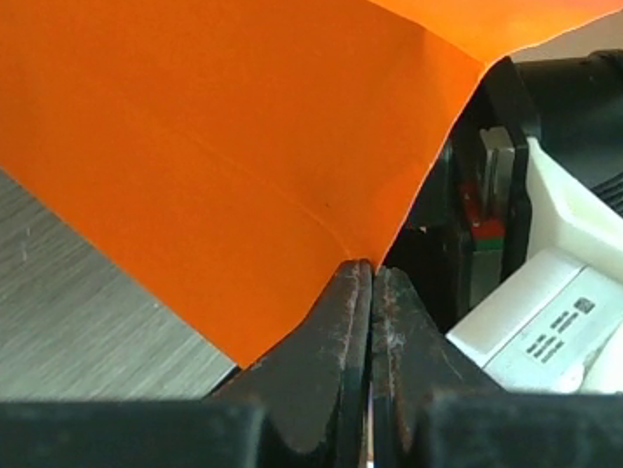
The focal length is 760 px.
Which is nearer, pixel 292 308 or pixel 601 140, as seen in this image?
pixel 292 308

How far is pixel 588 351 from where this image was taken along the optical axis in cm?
13.3

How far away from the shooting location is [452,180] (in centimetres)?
18.6

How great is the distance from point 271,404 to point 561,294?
8.0cm

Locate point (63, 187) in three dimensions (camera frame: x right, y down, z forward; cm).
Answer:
(-7.1, -1.4, 22.4)

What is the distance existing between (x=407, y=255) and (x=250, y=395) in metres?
0.134

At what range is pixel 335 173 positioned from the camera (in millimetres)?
149

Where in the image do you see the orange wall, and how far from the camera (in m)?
[166,56], 0.171 m

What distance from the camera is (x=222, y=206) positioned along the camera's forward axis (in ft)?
0.577

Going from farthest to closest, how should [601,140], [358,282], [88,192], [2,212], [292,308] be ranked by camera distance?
[2,212] > [88,192] > [601,140] > [292,308] > [358,282]

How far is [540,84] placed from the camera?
0.198m

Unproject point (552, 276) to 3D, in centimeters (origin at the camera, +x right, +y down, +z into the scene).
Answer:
(4.7, 0.8, 14.4)

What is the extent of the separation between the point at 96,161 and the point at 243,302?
60mm

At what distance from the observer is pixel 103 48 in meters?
0.186

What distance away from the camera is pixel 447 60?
0.123 metres

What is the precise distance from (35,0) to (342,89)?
0.345ft

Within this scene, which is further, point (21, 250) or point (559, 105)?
point (21, 250)

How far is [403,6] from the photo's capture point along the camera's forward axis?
0.129 m
